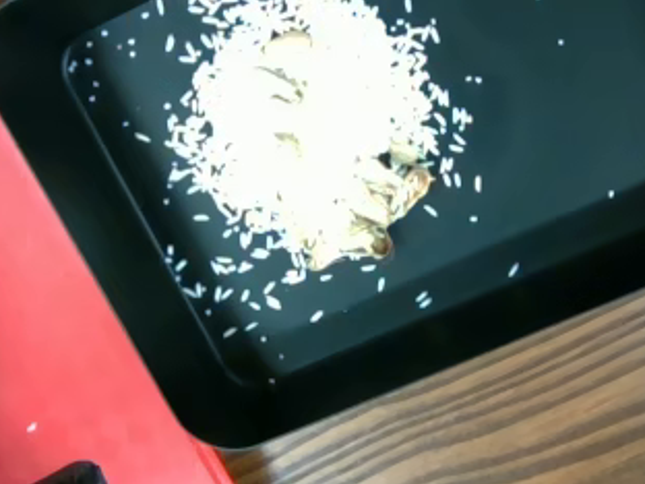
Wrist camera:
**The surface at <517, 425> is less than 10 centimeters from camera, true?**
No

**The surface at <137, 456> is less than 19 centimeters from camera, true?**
No

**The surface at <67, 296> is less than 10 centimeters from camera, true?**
No

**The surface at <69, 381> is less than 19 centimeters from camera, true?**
No

